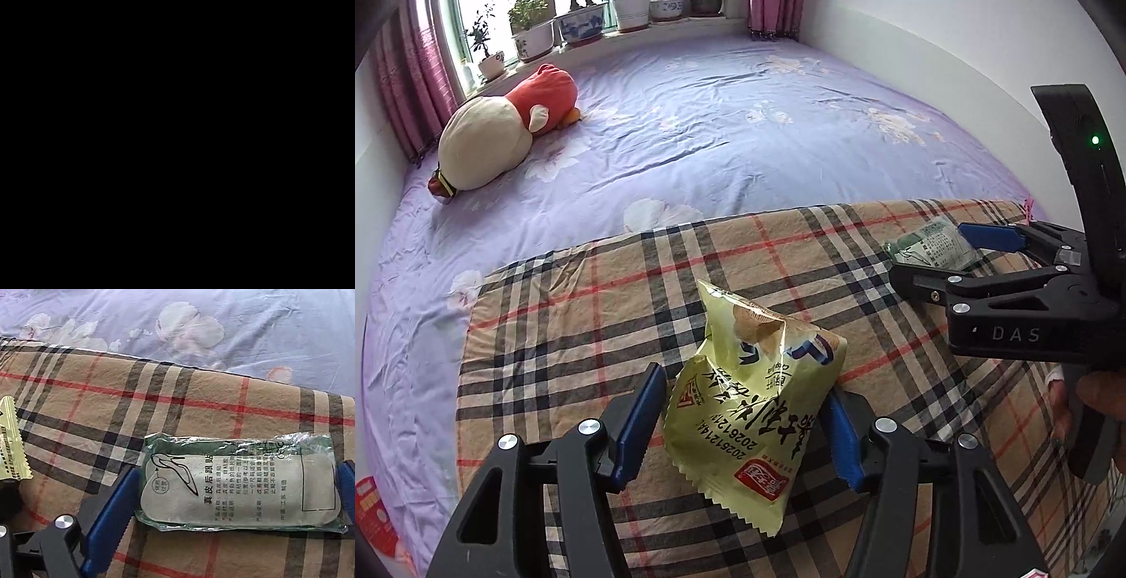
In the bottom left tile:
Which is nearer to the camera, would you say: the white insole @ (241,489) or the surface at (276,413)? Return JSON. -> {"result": "white insole @ (241,489)"}
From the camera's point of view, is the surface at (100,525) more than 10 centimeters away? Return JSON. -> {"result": false}
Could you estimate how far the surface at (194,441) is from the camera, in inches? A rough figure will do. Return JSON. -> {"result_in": 5}
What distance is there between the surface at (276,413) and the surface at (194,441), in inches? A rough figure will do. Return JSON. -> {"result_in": 2}
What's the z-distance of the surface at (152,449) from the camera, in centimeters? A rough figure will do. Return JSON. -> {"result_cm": 13}
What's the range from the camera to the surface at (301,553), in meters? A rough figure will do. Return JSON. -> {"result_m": 0.10}
